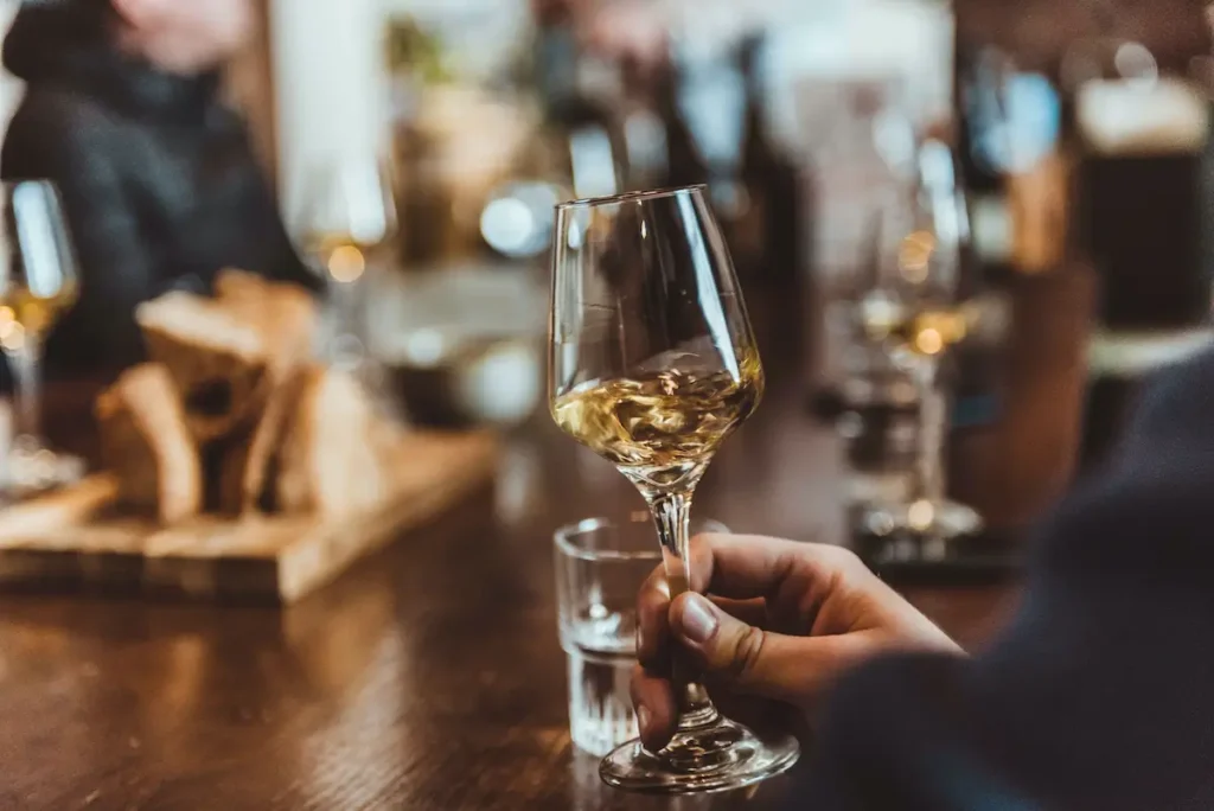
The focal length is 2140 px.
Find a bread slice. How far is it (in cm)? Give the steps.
Position in the image: (151, 445)
Edge pixels: (127, 370), (174, 522)
Apparent size = sqrt((174 - 127)^2 + (522 - 370)^2) = 159 px
Real size ≈ 8.3 cm
Distance from the camera = focal length * real size / apparent size = 2140 * 8.3 / 159 = 111.7 cm
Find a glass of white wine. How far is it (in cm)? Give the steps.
Position in the image: (660, 420)
Edge pixels: (631, 197), (704, 790)
Apparent size = sqrt((704 - 631)^2 + (790 - 197)^2) = 597 px
Real size ≈ 21.2 cm
Distance from the camera = focal length * real size / apparent size = 2140 * 21.2 / 597 = 76.0 cm
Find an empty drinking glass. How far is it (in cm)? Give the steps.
Position in the image: (604, 621)
Edge pixels: (592, 753), (613, 522)
Apparent size = sqrt((613 - 592)^2 + (753 - 522)^2) = 232 px
Real size ≈ 9.0 cm
Distance from the camera = focal length * real size / apparent size = 2140 * 9.0 / 232 = 83.0 cm
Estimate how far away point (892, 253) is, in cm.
122.0
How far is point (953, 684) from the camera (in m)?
0.58
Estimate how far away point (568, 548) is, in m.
0.84
